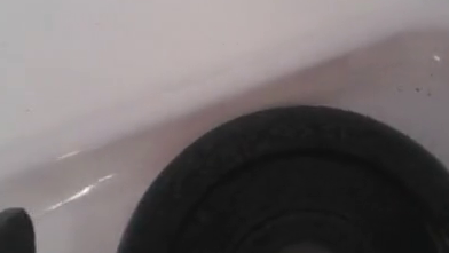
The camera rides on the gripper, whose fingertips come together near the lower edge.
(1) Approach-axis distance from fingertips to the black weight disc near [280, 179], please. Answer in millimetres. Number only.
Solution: 19
